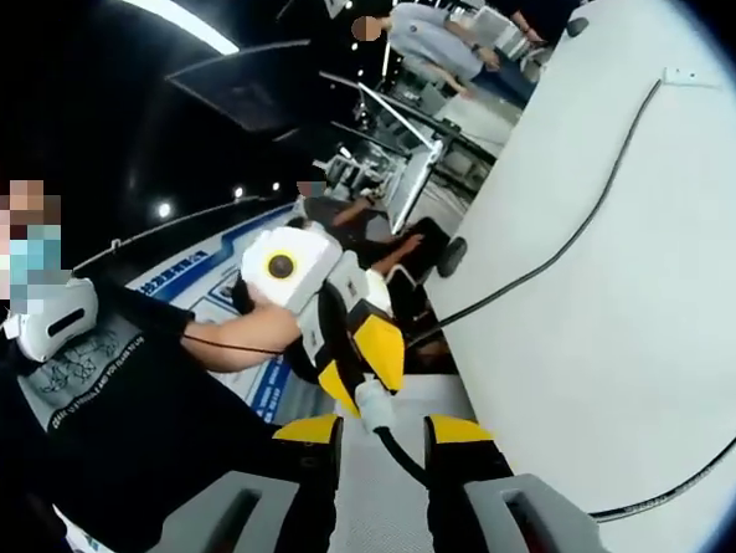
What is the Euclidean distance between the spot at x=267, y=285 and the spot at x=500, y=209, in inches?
Roughly 17.8 in.

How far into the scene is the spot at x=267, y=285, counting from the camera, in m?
Roughly 0.211 m.

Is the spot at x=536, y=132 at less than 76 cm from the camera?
Yes.

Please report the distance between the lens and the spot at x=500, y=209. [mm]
It's roughly 462 mm from the lens.

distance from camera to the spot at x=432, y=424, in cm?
Roughly 8.8 cm from the viewpoint.

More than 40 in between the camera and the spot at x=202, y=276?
Yes.

